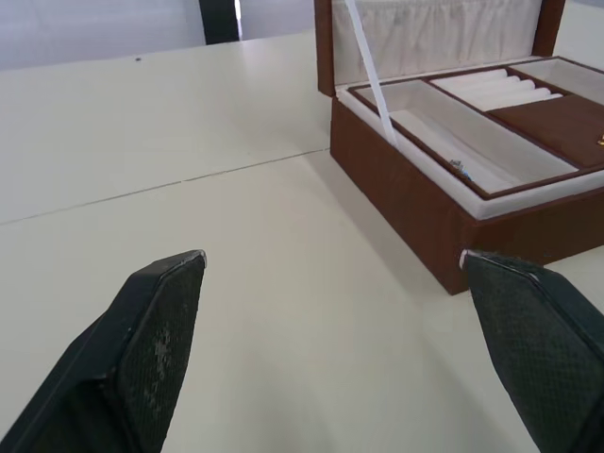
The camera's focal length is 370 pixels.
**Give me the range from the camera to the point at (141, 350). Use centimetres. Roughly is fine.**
6 centimetres, roughly.

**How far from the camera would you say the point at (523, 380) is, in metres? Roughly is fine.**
0.07 metres from the camera.

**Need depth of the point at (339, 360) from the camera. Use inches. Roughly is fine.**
I'd estimate 7 inches.

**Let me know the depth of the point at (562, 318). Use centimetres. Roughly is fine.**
The camera is 6 centimetres from the point at (562, 318).

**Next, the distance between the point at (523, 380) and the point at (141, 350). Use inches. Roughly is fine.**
They're about 3 inches apart.

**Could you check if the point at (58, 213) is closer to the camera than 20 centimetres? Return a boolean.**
False

